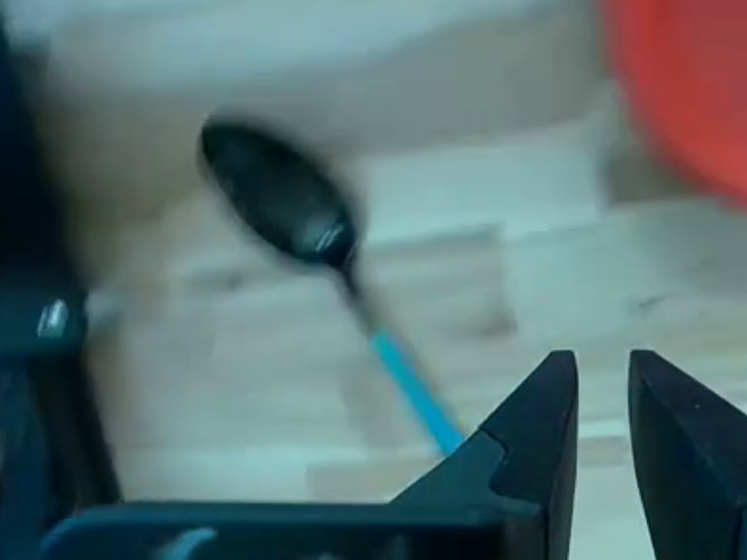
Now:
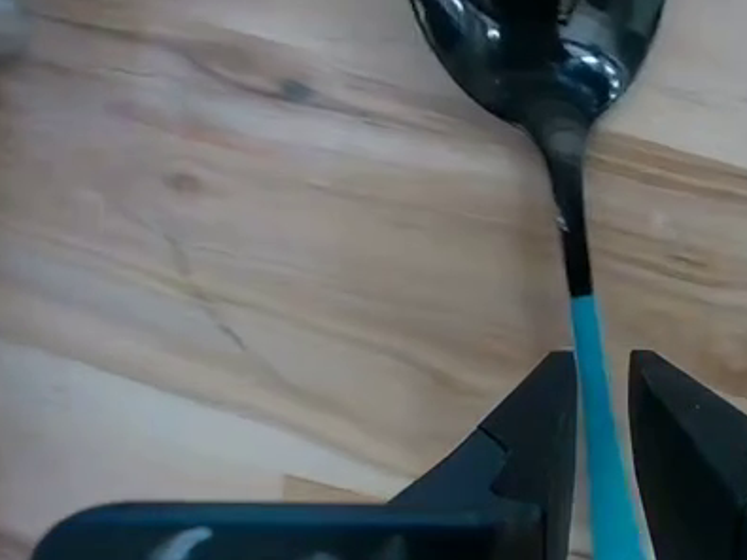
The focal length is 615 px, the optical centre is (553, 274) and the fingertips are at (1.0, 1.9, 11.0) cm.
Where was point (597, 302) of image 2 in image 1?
[388, 331]
